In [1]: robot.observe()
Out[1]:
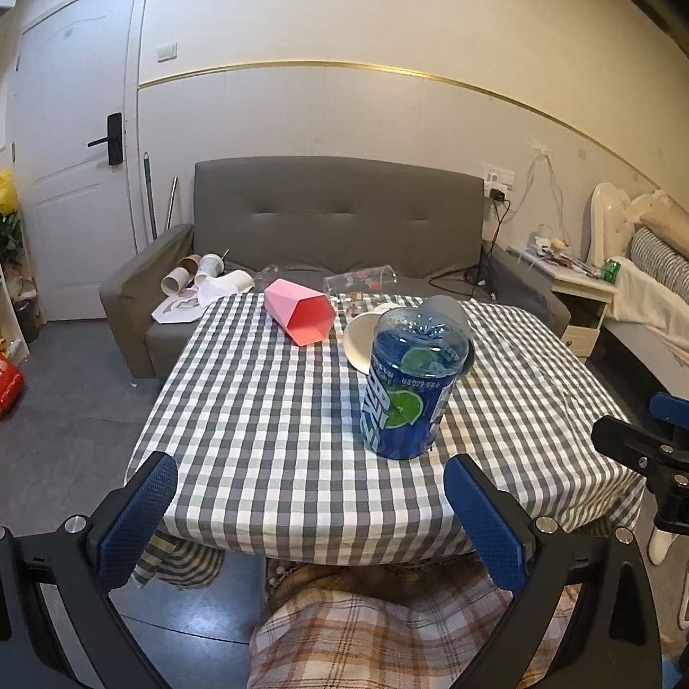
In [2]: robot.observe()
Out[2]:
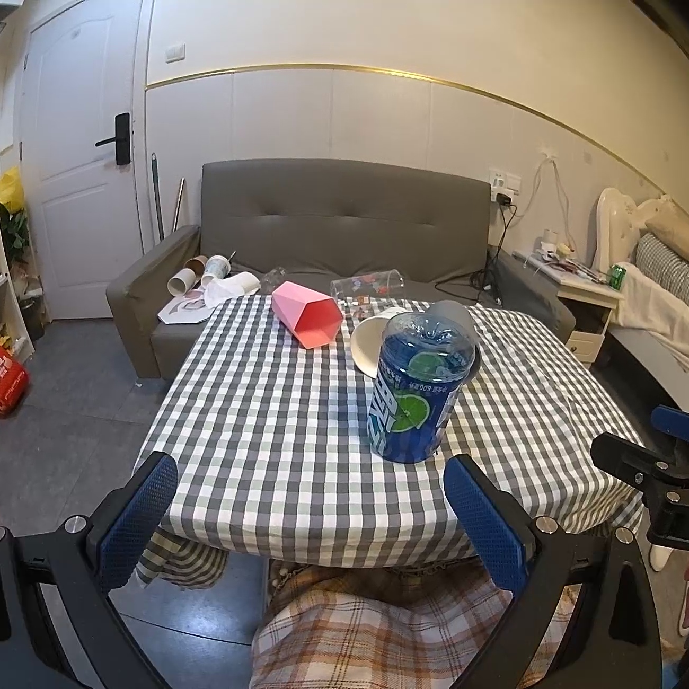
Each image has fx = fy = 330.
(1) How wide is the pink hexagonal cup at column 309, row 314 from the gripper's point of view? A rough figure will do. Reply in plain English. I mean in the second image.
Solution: roughly 0.06 metres
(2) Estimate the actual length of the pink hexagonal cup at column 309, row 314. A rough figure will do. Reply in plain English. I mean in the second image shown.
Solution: Maybe 0.10 metres.
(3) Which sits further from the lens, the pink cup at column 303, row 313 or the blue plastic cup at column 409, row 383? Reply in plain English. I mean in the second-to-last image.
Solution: That's the pink cup.
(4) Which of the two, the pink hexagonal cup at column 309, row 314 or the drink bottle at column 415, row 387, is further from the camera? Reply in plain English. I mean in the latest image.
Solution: The pink hexagonal cup sits farther back.
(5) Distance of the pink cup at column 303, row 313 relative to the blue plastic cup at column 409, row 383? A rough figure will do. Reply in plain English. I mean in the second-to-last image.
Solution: Around 0.19 metres.
